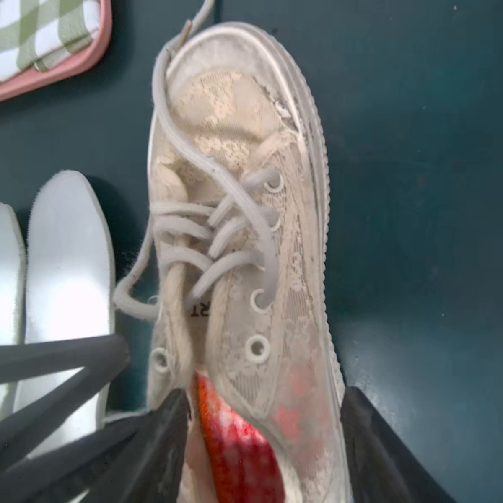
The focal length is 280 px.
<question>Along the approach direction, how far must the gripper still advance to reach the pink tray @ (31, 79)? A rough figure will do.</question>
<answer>about 19 centimeters</answer>
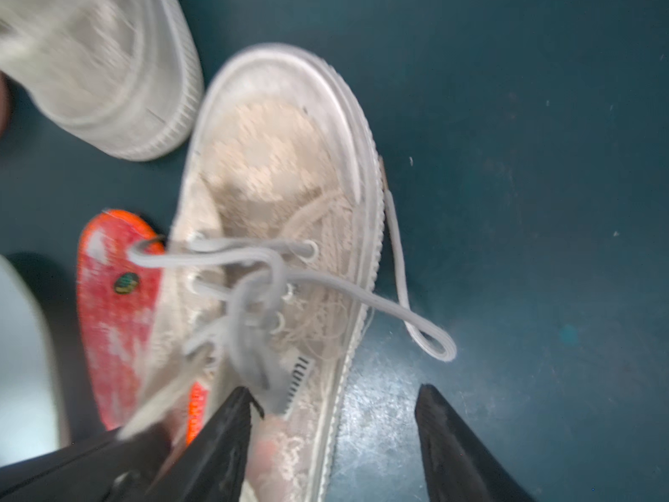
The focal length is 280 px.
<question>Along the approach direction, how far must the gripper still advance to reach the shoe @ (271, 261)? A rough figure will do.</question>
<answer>about 3 centimeters</answer>
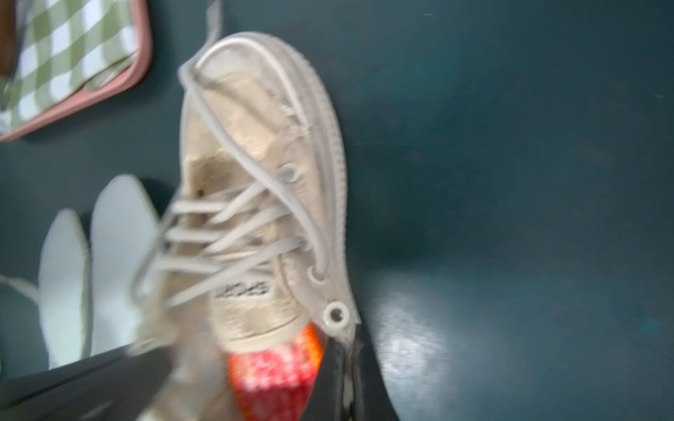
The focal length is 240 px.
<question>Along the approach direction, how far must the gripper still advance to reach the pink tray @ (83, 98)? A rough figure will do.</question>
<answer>about 16 centimeters</answer>
